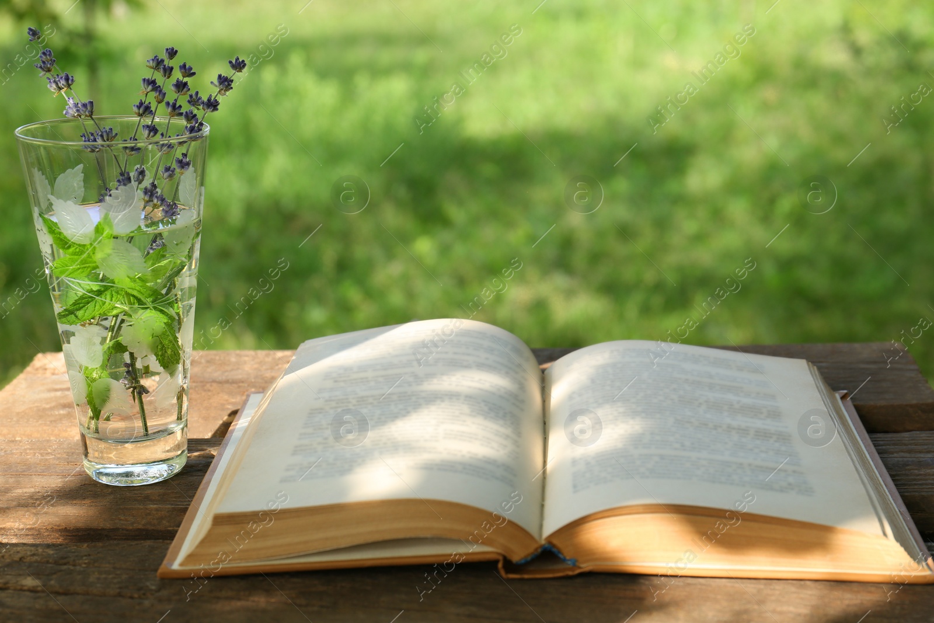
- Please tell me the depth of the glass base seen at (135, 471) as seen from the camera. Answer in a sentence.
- Measured from the camera, the glass base seen at (135, 471) is 55.0 centimeters away.
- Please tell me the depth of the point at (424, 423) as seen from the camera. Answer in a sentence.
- Measured from the camera, the point at (424, 423) is 52.8 centimeters away.
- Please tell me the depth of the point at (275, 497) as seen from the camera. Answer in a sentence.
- Measured from the camera, the point at (275, 497) is 48.9 centimeters away.
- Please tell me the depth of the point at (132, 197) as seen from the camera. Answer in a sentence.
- Measured from the camera, the point at (132, 197) is 51.1 centimeters away.
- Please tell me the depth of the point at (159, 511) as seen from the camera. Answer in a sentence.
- Measured from the camera, the point at (159, 511) is 53.0 centimeters away.
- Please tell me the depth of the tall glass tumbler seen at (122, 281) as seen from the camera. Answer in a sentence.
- Measured from the camera, the tall glass tumbler seen at (122, 281) is 51.4 centimeters away.
